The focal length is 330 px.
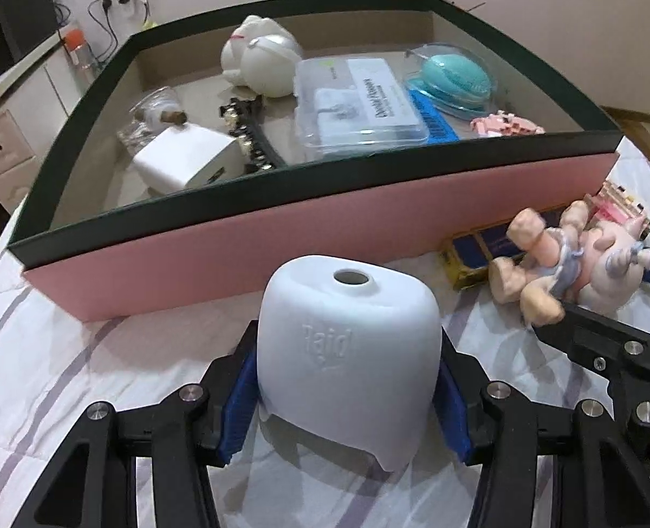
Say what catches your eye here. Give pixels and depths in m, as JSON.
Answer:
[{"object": "white diffuser", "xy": [349, 353], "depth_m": 0.072}]

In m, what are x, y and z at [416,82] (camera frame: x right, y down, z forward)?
(0.062, -0.124, 0.199)

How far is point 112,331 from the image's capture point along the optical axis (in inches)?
5.03

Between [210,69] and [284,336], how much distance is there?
26.6cm

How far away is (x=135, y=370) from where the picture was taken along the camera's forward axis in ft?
0.39

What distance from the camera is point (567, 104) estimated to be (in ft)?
0.44

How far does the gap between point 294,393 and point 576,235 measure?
11.9 cm

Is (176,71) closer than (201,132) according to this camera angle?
No

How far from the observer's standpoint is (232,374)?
0.279ft

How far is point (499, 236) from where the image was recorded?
13.3cm

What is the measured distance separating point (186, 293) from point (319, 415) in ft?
0.25

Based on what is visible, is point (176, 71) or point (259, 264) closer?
point (259, 264)

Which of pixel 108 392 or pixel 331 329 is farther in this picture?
pixel 108 392

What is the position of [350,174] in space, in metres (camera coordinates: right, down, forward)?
(0.008, -0.027, 0.098)

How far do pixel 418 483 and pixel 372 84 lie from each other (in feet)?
0.60

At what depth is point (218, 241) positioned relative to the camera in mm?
106

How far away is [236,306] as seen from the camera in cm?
13.4

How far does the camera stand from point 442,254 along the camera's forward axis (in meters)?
0.14
